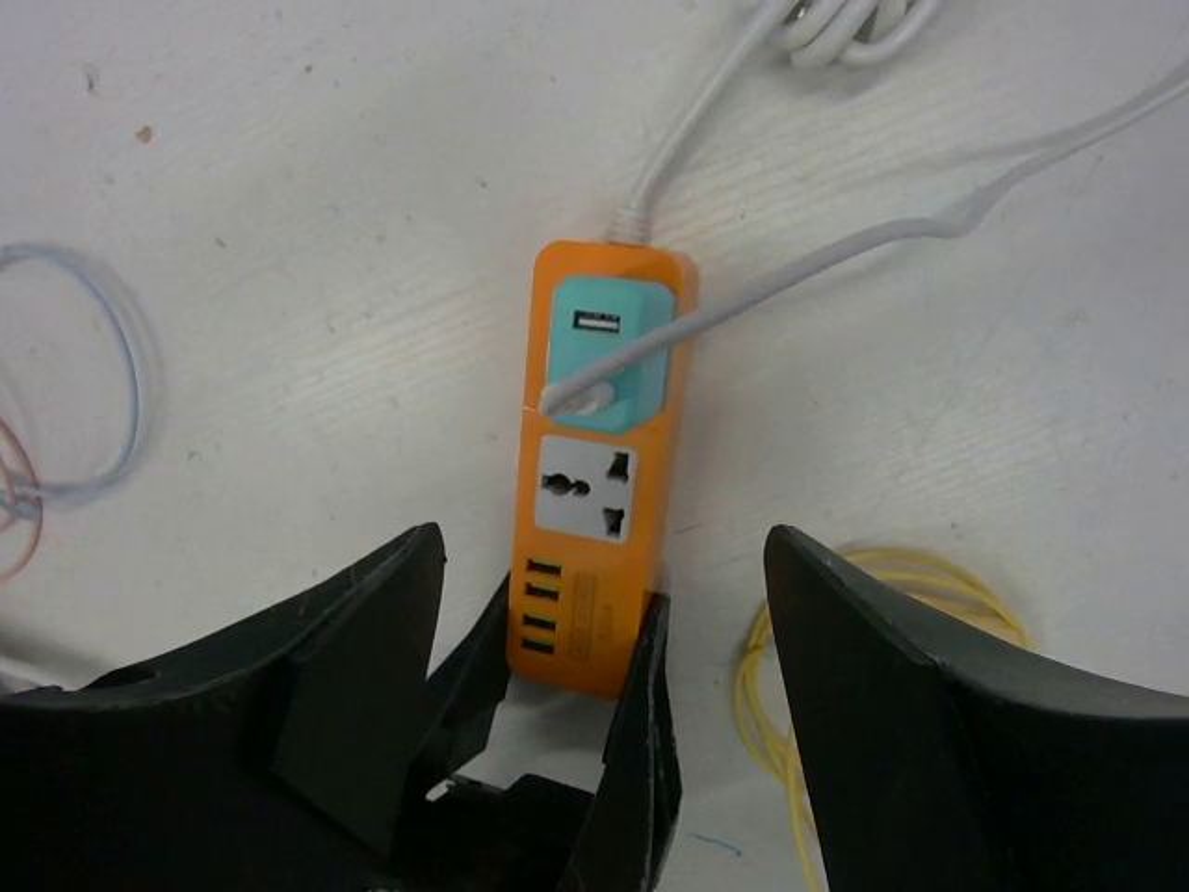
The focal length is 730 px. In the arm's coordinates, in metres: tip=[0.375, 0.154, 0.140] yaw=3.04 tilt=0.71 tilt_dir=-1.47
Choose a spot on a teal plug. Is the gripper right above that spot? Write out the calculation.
Teal plug: pixel (601, 314)
Spot straight below the gripper: (655, 459)
Offset right in the picture ≈ -0.013 m
Offset up in the picture ≈ 0.046 m
Picture right, in the arm's axes = (cos(yaw), sin(yaw)) = (cos(3.04), sin(3.04)) = (-0.995, 0.101)
Picture up, in the arm's axes = (-sin(yaw), cos(yaw)) = (-0.101, -0.995)
Move = offset right * picture right + offset up * picture up = -0.013 * (-0.995, 0.101) + 0.046 * (-0.101, -0.995) = (0.008, -0.047) m
Goal = tip + move = (0.375, 0.154) + (0.008, -0.047) = (0.383, 0.107) m
Length of the move = sqrt(0.008^2 + (-0.047)^2) = 0.048 m
Lined up (within 0.02 m)? 0.048 >= 0.02, so no
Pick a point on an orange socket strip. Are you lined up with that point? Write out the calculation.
Orange socket strip: pixel (580, 593)
Spot straight below the gripper: (655, 459)
Offset right in the picture ≈ -0.026 m
Offset up in the picture ≈ -0.049 m
Picture right, in the arm's axes = (cos(yaw), sin(yaw)) = (cos(3.04), sin(3.04)) = (-0.995, 0.101)
Picture up, in the arm's axes = (-sin(yaw), cos(yaw)) = (-0.101, -0.995)
Move = offset right * picture right + offset up * picture up = -0.026 * (-0.995, 0.101) + (-0.049) * (-0.101, -0.995) = (0.031, 0.046) m
Goal = tip + move = (0.375, 0.154) + (0.031, 0.046) = (0.406, 0.200) m
Length of the move = sqrt(0.031^2 + 0.046^2) = 0.055 m
Lined up (within 0.02 m)? 0.055 >= 0.02, so no
